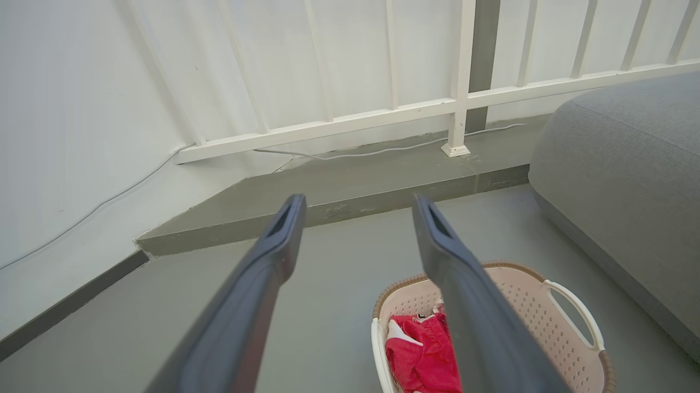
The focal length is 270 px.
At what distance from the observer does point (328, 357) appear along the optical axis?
49.4cm

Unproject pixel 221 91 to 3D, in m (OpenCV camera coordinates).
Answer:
(-0.396, -0.292, 0.816)

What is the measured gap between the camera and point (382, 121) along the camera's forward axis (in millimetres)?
785

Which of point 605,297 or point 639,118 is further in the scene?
point 605,297

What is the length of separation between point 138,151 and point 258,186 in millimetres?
341

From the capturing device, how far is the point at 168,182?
0.769m

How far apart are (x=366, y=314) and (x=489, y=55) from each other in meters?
0.927

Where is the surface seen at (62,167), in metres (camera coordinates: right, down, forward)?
(-0.658, -0.040, 0.576)

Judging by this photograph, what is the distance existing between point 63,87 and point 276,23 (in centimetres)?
57.2

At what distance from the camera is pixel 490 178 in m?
0.789

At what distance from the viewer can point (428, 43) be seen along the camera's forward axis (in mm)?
919

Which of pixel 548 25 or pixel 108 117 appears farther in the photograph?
pixel 548 25

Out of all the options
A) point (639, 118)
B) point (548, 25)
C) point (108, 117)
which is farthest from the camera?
point (548, 25)

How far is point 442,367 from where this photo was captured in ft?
1.324

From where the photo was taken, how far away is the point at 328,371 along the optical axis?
474mm

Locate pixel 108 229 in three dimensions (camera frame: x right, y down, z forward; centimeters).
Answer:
(-64.1, 11.8, 68.4)

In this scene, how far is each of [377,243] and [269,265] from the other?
0.657 meters

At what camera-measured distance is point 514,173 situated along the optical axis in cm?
79.1

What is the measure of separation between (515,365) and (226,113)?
94.3 centimetres

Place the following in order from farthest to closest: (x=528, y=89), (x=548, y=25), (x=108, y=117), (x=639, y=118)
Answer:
(x=548, y=25) > (x=528, y=89) > (x=108, y=117) > (x=639, y=118)

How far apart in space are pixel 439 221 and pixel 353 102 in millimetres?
970

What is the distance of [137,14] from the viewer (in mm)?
581

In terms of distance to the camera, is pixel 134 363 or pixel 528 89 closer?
pixel 134 363
